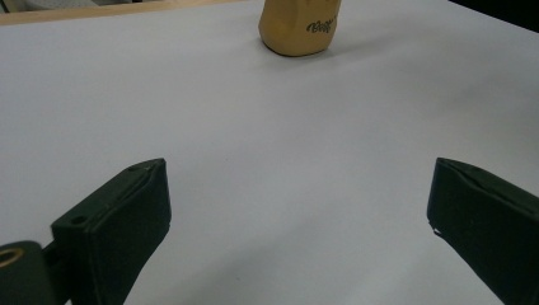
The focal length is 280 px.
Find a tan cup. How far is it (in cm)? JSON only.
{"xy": [298, 22], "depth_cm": 27.0}
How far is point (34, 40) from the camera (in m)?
0.264
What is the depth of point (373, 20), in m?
0.416
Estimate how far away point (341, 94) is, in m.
0.258
